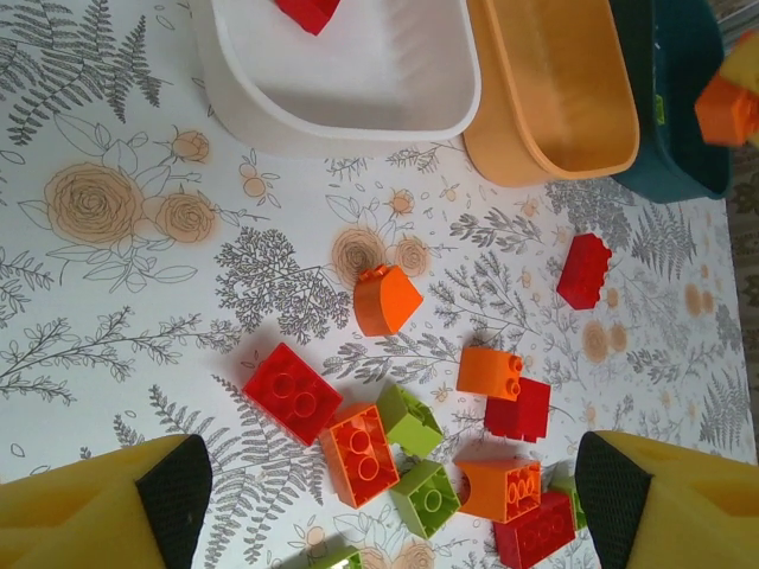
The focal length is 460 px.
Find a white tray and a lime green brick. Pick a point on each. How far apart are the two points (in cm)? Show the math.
White tray: pixel (386, 80), depth ≈ 32.4 cm
Lime green brick: pixel (409, 423), depth ≈ 26.3 cm
Gap across the image ≈ 22.4 cm
Depth gap = 32.4 - 26.3 = 6.1 cm
Total distance = sqrt(gap across the image^2 + depth gap^2) = sqrt(22.4^2 + 6.1^2) = 23.2 cm
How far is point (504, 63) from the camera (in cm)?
30.2
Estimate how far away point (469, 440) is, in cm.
33.0
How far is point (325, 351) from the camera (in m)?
0.277
